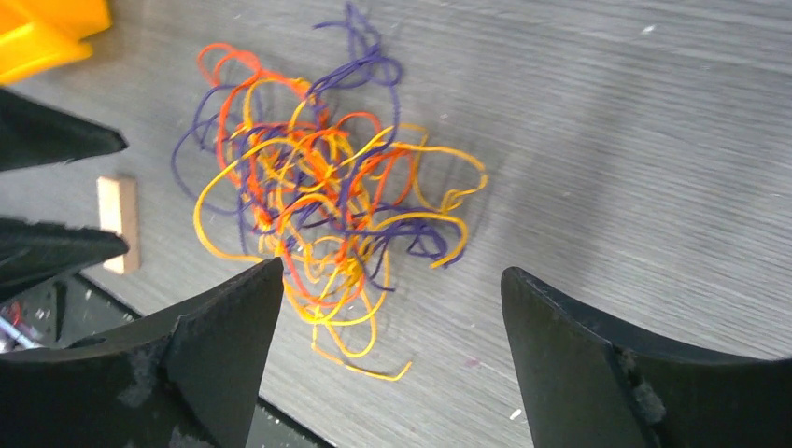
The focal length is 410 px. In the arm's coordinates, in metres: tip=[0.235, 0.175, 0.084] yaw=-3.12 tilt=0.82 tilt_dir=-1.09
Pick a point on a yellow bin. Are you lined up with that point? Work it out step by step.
Yellow bin: at (45, 25)
Going straight down, the gripper lands at: (451, 236)
Error right in the picture: about -0.248 m
Error up in the picture: about 0.121 m
Picture right, in the arm's axes = (cos(yaw), sin(yaw)) = (cos(-3.12), sin(-3.12)) = (-1.000, -0.022)
Picture up, in the arm's axes = (-sin(yaw), cos(yaw)) = (0.022, -1.000)
Move = error right * picture right + error up * picture up = -0.248 * (-1.000, -0.022) + 0.121 * (0.022, -1.000) = (0.251, -0.116) m
Target = tip + move = (0.235, 0.175) + (0.251, -0.116) = (0.486, 0.059) m
Distance to move = sqrt(0.251^2 + (-0.116)^2) = 0.277 m
Lined up (within 0.02 m)? 0.277 >= 0.02, so no
